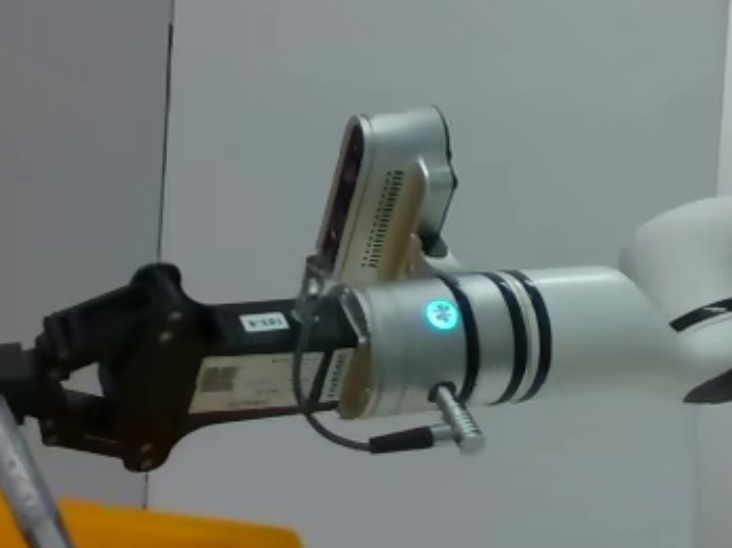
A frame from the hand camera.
Query: camera to point [207, 473] distance pls
(A) 0.963 m
(B) 0.539 m
Result: (A) 0.963 m
Query: Looking at this photo, what's the depth of point [256, 483]?
(A) 1.916 m
(B) 0.953 m
(C) 0.236 m
(D) 0.474 m
Result: (B) 0.953 m
Query: Measure point [486, 464] to point [176, 53], straight line.
(A) 0.266 m
(B) 0.186 m
(C) 0.381 m
(D) 0.130 m
Result: (C) 0.381 m
Query: depth of point [72, 93]
(A) 0.185 m
(B) 0.843 m
(C) 0.508 m
(D) 0.306 m
Result: (B) 0.843 m
Query: Estimate the distance that separates point [456, 163] and point [256, 483].
(A) 0.614 m
(B) 0.280 m
Result: (B) 0.280 m
Query: Let me know the depth of point [456, 163].
(A) 0.496 m
(B) 1.674 m
(C) 0.911 m
(D) 0.270 m
Result: (C) 0.911 m
Query: How far away does point [176, 53] sit from the point where this was shot?
(A) 0.965 m
(B) 0.274 m
(C) 0.514 m
Result: (A) 0.965 m
